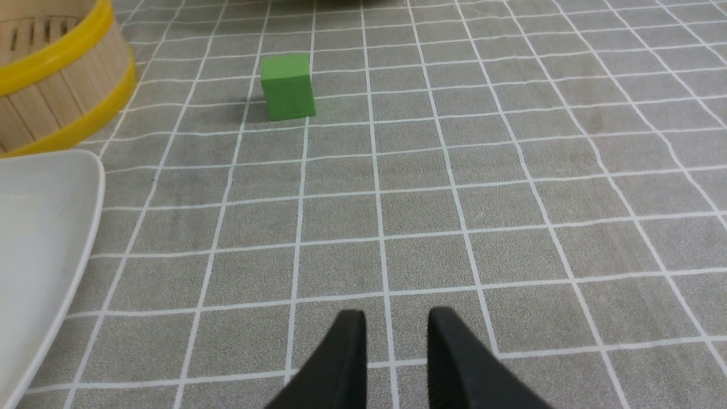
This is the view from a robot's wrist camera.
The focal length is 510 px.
The actual distance between the spot at (x=576, y=47) and the spot at (x=410, y=209) is close to 230 mm.
From the spot at (x=304, y=371) to the spot at (x=676, y=256) it is 245 mm.
Seen from the camera, the spot at (x=304, y=371) lies at a depth of 87 mm.
The camera is separated from the spot at (x=321, y=219) by 300 mm.
